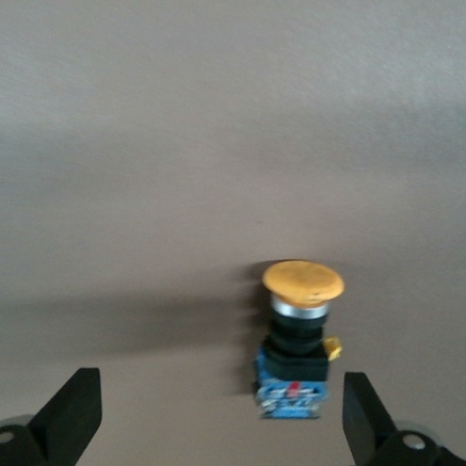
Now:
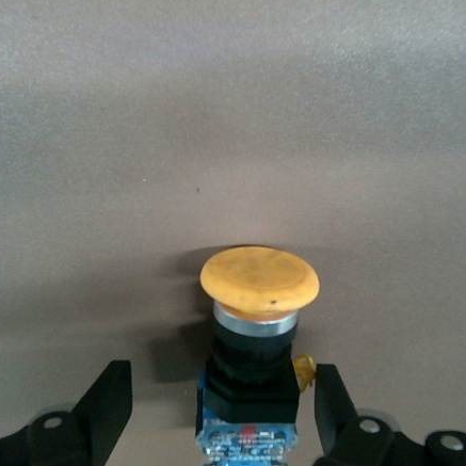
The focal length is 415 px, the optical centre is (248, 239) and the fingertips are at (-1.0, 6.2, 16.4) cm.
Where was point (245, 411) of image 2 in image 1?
[292, 372]
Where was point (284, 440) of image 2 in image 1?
[318, 395]
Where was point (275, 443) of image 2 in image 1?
[313, 396]
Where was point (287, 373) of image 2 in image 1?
[320, 346]
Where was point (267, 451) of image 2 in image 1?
[306, 403]
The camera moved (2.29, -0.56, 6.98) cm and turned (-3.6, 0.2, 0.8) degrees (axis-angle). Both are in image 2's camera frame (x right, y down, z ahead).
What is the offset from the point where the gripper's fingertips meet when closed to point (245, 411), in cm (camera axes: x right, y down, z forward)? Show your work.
Same point in image 1: (292, 372)
Lens distortion: small
Corrected for the turn = (292, 372) rotated by (3.6, -0.2, -0.8) degrees = (291, 343)
Parallax in y = 343 - 411 = -68 px
Pixels from centre = 343 - 239 = 104 px
Depth = (focal length * move down - pixels from centre * move ahead) / parallax = (415 * (-0.56) - 104 * 6.98) / (-68) = (-232.4 - 725.92) / (-68) = -958.32 / (-68) = 14.1 cm
Right of the camera = (x - centre x) * depth / focal length = (245 - 248) * 14.1 / 415 = -0.1 cm
Down from the camera = (y - centre y) * depth / focal length = (411 - 239) * 14.1 / 415 = 5.8 cm
Offset = (right, down, depth) - fingertips = (-0.1, 5.8, 14.1) - (-1.0, 6.2, 16.4) = (0.9, -0.4, -2.3) cm
Between the fingers? yes
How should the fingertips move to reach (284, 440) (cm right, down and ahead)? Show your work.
Same point in image 1: (318, 395)
Lens distortion: small
Corrected for the turn = (318, 395) rotated by (3.6, -0.2, -0.8) degrees = (317, 365)
Parallax in y = 365 - 440 = -75 px
Pixels from centre = 365 - 239 = 126 px
Depth = (focal length * move down - pixels from centre * move ahead) / parallax = (415 * (-0.56) - 126 * 6.98) / (-75) = (-232.4 - 879.48) / (-75) = -1111.88 / (-75) = 14.8 cm
Right of the camera = (x - centre x) * depth / focal length = (284 - 248) * 14.8 / 415 = 1.3 cm
Down from the camera = (y - centre y) * depth / focal length = (440 - 239) * 14.8 / 415 = 7.2 cm
Offset = (right, down, depth) - fingertips = (1.3, 7.2, 14.8) - (-1.0, 6.2, 16.4) = (2.3, 1.0, -1.6) cm
Between the fingers? maybe
